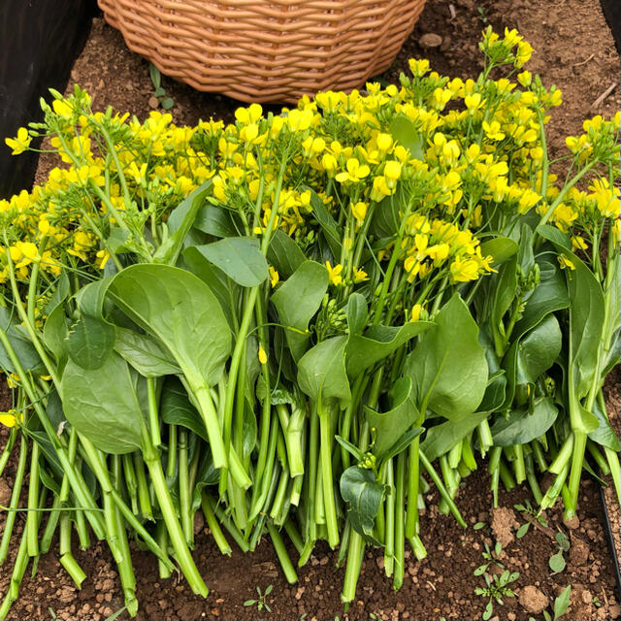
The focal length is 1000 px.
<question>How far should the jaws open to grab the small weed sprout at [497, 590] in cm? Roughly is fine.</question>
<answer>2 centimetres.</answer>
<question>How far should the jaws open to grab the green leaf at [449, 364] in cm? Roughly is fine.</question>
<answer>5 centimetres.</answer>
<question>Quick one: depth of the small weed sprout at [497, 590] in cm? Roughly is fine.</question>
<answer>64 centimetres.</answer>
